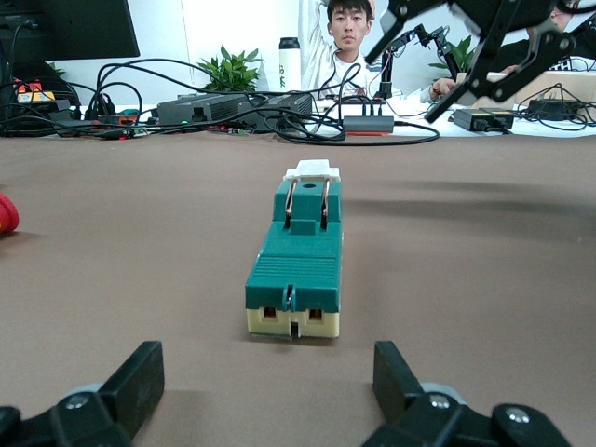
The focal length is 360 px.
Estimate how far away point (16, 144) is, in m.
0.669
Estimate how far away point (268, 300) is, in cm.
16.7
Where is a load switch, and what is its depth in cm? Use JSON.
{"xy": [298, 264], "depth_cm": 17.9}
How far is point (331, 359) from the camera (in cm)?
16.0
